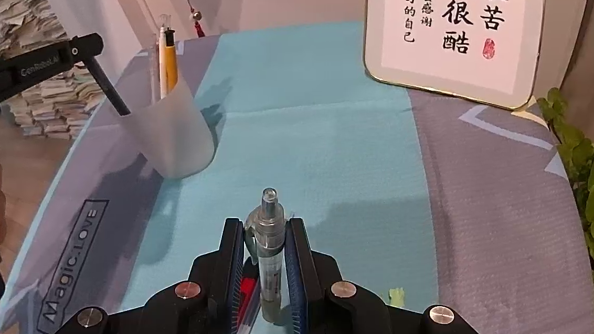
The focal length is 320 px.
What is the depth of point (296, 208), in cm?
26.4
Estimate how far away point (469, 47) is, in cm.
26.5
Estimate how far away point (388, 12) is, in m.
0.298
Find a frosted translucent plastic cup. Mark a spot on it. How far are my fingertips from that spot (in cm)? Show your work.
Where the fingertips would meet: at (265, 233), depth ≈ 12.9 cm
Frosted translucent plastic cup: at (170, 130), depth ≈ 27.3 cm
Ahead = object depth − fingertip depth = 27.3 − 12.9 = 14.4 cm
Right of the fingertips ≈ -8.1 cm
Down from the fingertips ≈ -4.9 cm
Distance = √(ahead² + right² + down²) = √(14.4² + (-8.1)² + (-4.9)²) = 17.2 cm
